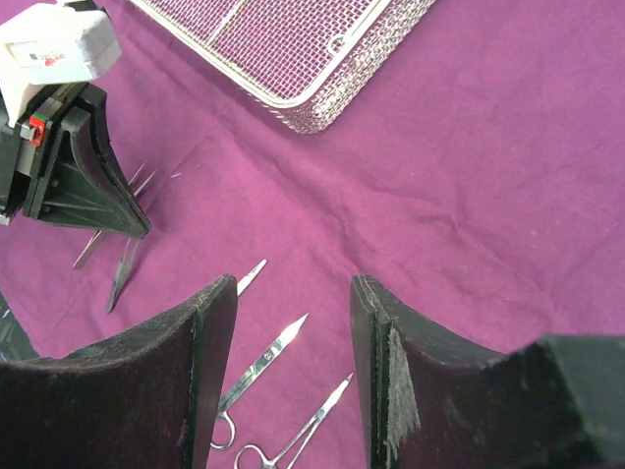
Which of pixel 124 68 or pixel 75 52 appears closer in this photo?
pixel 75 52

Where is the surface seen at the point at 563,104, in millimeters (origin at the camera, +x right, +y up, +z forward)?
(184, 95, 281)

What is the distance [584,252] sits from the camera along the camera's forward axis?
259 millimetres

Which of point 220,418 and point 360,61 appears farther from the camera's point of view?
point 220,418

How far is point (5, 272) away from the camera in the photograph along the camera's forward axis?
0.423 meters

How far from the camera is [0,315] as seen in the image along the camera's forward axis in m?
0.421

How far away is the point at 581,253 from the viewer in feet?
0.851

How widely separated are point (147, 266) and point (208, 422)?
0.964 ft

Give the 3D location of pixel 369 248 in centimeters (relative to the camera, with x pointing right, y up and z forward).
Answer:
(4.4, -1.1, 30.3)

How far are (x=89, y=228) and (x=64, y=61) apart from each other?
0.144m

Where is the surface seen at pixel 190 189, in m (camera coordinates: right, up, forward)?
(-0.117, 0.043, 0.369)

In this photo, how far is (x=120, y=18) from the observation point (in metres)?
0.441

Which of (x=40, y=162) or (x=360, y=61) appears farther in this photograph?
(x=360, y=61)

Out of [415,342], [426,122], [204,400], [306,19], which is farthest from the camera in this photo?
[306,19]

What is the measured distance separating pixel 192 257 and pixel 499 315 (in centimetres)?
25.9

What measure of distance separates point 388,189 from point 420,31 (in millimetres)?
141

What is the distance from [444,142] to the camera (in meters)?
0.303

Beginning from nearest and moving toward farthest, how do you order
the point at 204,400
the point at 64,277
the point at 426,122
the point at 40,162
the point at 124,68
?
the point at 204,400 < the point at 40,162 < the point at 426,122 < the point at 64,277 < the point at 124,68

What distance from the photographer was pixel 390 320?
0.308 feet

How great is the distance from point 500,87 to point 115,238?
37.4cm

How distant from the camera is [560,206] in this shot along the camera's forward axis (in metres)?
0.269

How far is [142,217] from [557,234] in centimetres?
31.8

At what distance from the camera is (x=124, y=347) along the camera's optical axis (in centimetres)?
7.5
